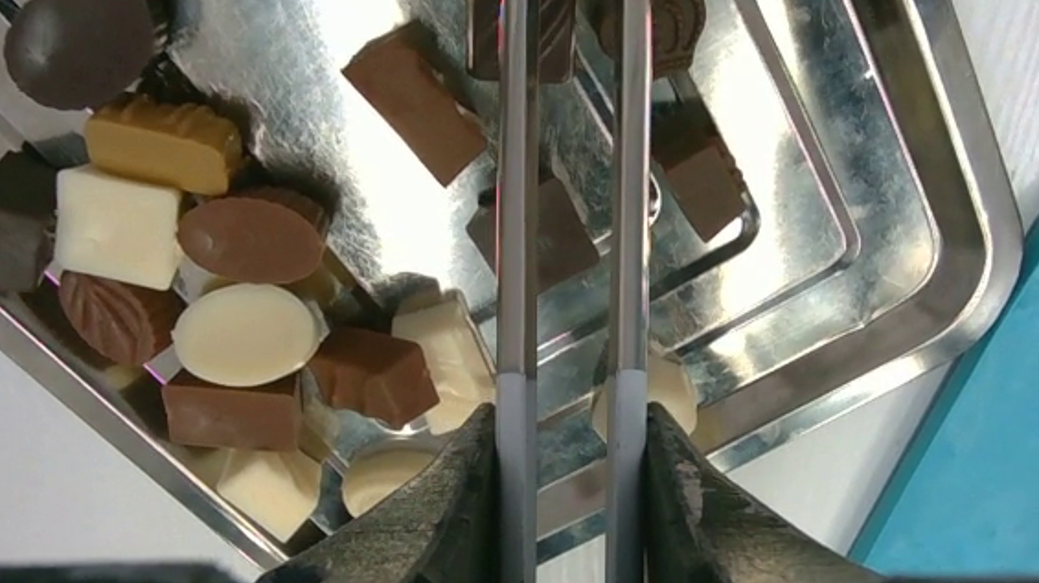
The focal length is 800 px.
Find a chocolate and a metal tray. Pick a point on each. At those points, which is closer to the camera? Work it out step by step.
Chocolate: at (388, 72), depth ≈ 18.0 cm
Metal tray: at (843, 291), depth ≈ 24.2 cm
Depths: 18.0 < 24.2
Closer to the camera: chocolate
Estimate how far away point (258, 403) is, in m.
0.223
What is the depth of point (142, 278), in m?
0.200
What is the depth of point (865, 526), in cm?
28.9
